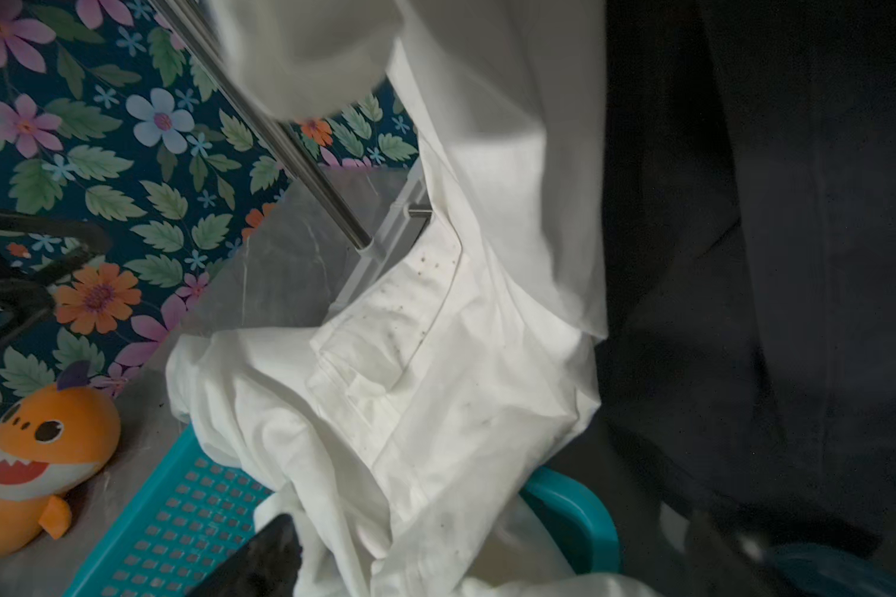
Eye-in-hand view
whats the distance to the black garment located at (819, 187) from the gripper fingers about 0.131 m
